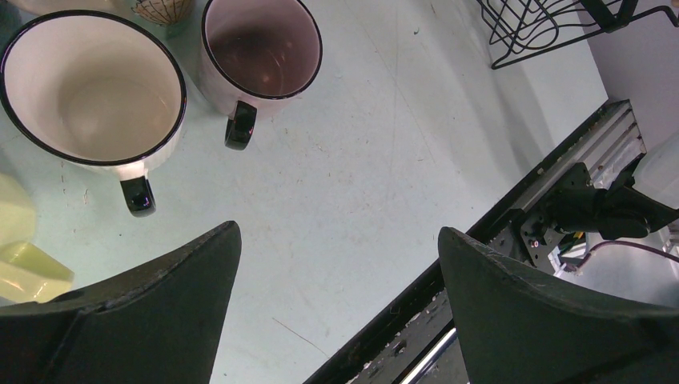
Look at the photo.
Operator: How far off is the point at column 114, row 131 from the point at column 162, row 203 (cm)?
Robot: Looks like 6.7 centimetres.
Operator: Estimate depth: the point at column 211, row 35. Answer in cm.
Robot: Approximately 27.3 centimetres.
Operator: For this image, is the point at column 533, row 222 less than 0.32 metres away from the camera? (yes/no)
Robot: no
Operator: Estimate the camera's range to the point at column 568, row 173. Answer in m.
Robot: About 0.538 metres from the camera.
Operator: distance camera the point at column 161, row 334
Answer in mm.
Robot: It's roughly 86 millimetres from the lens.
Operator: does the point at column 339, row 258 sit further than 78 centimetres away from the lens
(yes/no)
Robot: no
